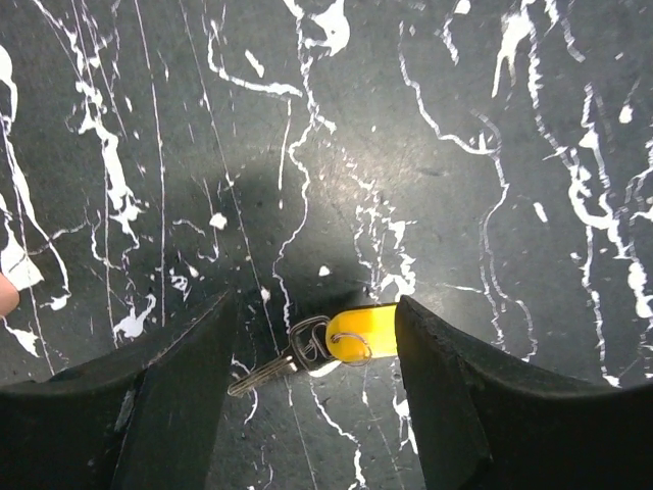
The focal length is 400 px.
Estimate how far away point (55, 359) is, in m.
0.162
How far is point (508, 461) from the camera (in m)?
0.062
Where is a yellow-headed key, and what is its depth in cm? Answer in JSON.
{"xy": [370, 324], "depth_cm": 17.0}
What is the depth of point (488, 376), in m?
0.070
